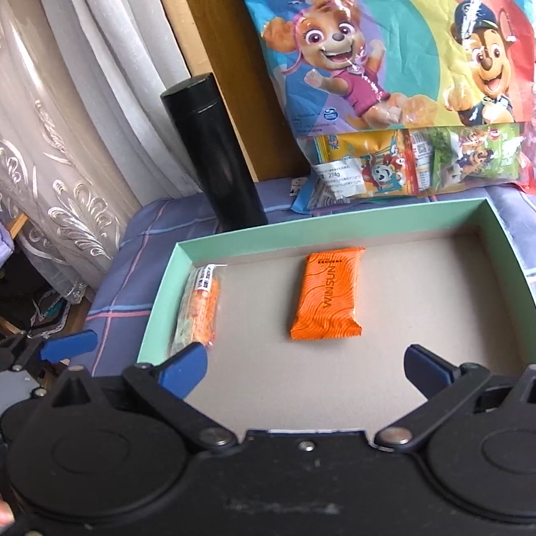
**Measure the width of the orange snack from the image. [centimetres]**
About 5.7 centimetres.

**Calculate the distance from the orange snack at (330, 295) to the green tray at (172, 292). [centimetres]**
About 18.8 centimetres.

**Which is further off, the cartoon bag or the green tray?**
The green tray.

